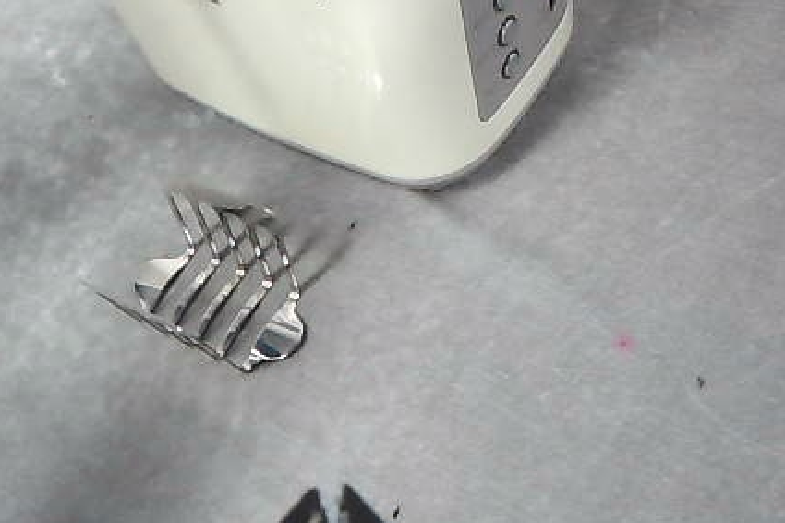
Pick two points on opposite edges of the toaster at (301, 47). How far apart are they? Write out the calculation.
Actual span ≈ 24.0 cm
Endpoints: (139, 47), (564, 47)
Apparent span = 564 - 139 = 425 px
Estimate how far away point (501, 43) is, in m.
0.38
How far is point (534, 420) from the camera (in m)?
0.38
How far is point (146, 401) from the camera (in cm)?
44.5
